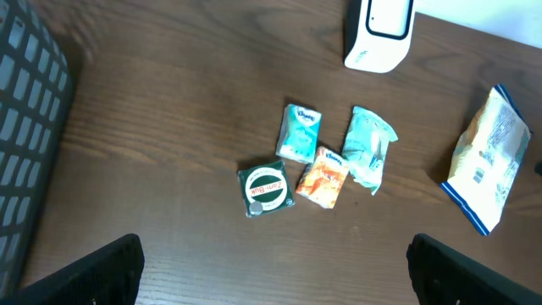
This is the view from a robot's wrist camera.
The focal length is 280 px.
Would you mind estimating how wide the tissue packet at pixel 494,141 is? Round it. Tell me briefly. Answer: roughly 4 inches
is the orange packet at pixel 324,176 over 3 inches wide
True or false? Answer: false
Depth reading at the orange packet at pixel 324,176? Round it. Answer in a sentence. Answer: That's 15 inches.
